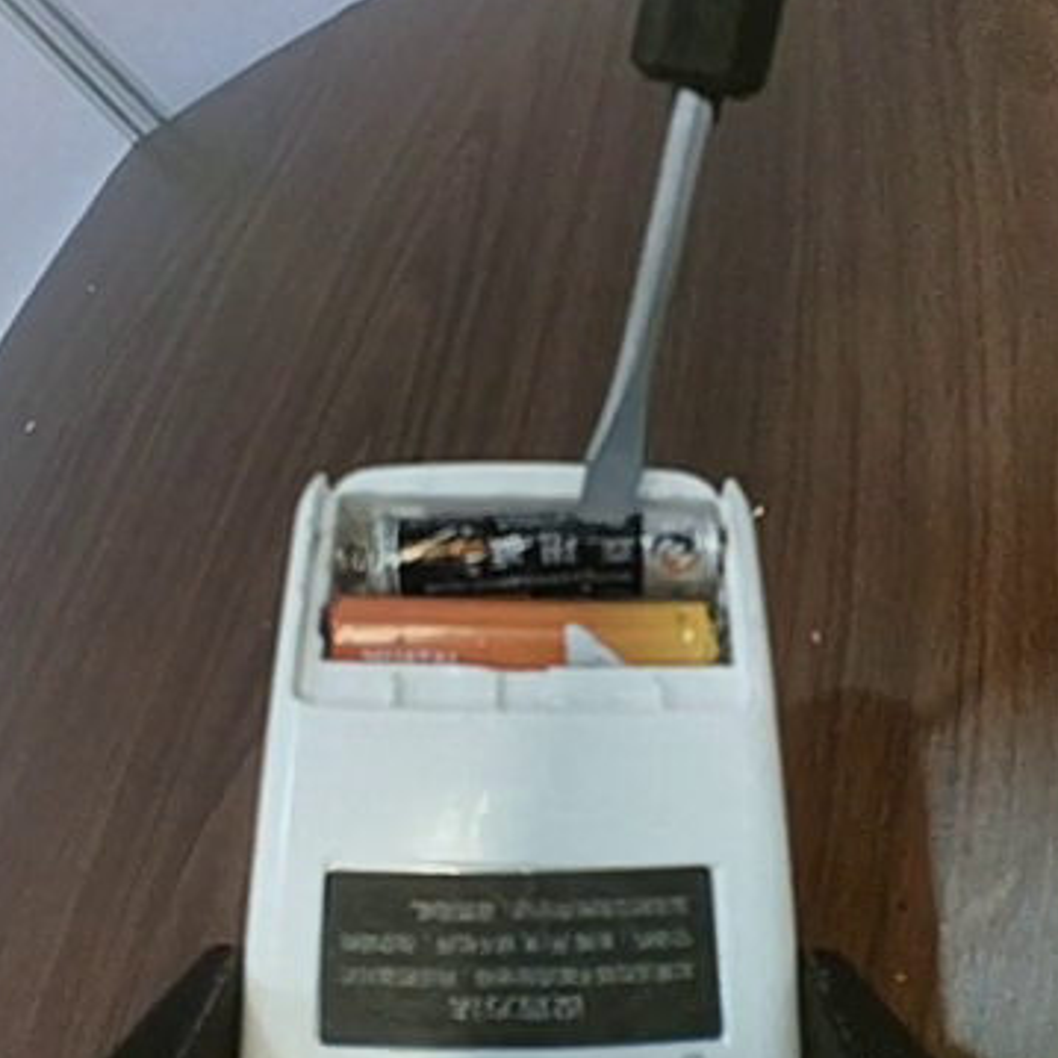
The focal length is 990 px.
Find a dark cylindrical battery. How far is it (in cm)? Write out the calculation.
Pixel: (396, 549)
Opposite edges: (337, 549), (720, 552)
Size in the image = √((720 - 337)² + (552 - 549)²) = 383 px
Actual size ≈ 4.6 cm
Depth = focal length · actual size / size in the image = 990 · 4.6 / 383 = 11.9 cm
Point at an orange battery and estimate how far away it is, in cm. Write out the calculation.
Pixel: (514, 635)
Opposite edges: (331, 630), (717, 637)
Size in the image = √((717 - 331)² + (637 - 630)²) = 386 px
Actual size ≈ 4.3 cm
Depth = focal length · actual size / size in the image = 990 · 4.3 / 386 = 11.0 cm
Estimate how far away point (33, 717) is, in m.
0.296
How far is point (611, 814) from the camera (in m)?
0.092
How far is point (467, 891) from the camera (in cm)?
8.8
